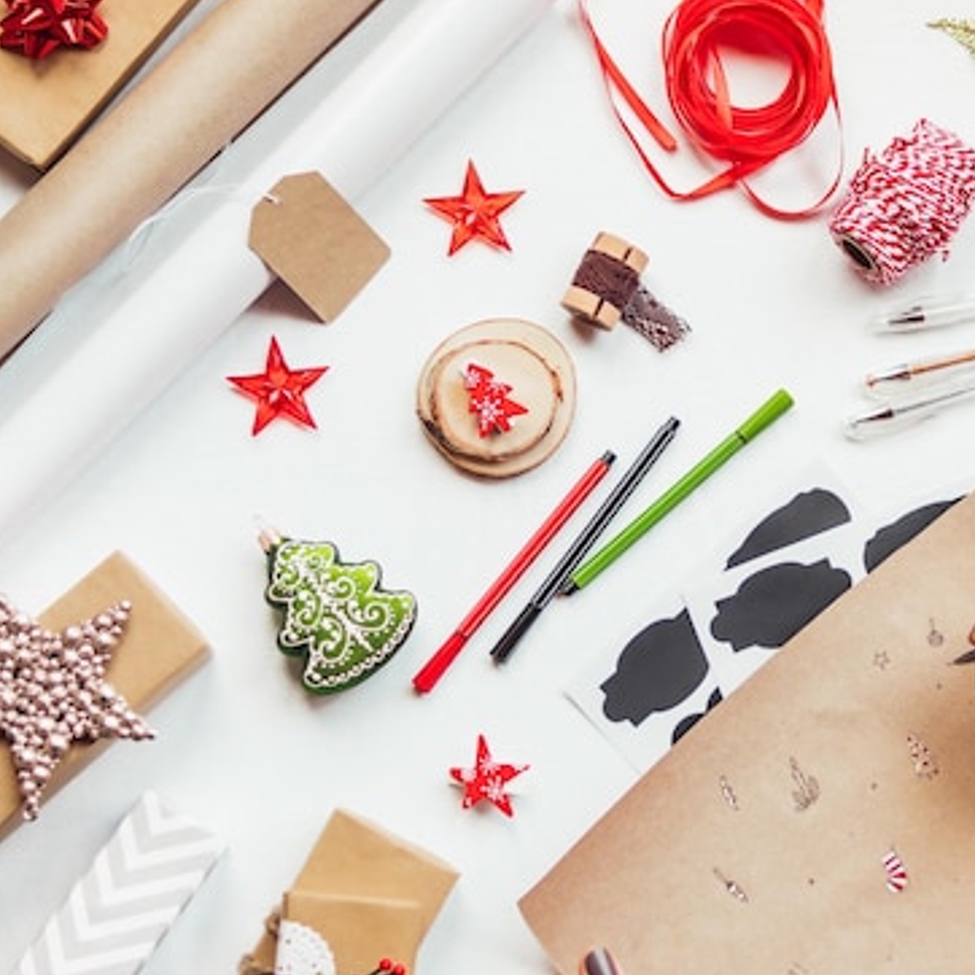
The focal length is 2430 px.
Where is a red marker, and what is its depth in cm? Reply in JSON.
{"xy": [513, 575], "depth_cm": 113.5}
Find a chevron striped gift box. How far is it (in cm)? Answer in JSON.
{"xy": [117, 914], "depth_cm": 110.2}
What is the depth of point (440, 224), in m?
1.14
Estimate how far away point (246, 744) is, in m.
1.13
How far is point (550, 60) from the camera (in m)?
1.15
